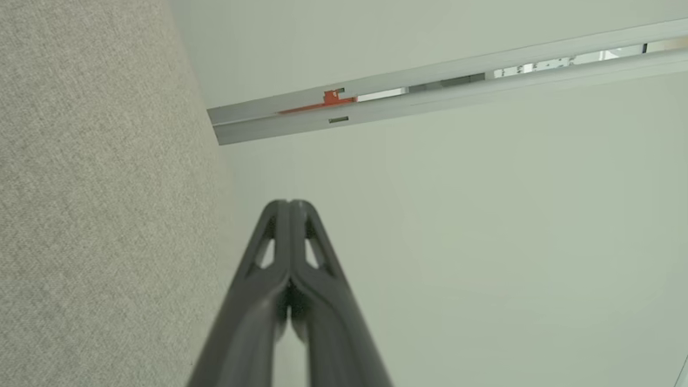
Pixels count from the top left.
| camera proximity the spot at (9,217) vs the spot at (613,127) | The spot at (9,217). |
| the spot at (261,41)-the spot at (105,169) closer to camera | The spot at (105,169). |
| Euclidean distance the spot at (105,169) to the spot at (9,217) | 7.1 cm. |
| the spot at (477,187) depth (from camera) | 84.1 cm. |
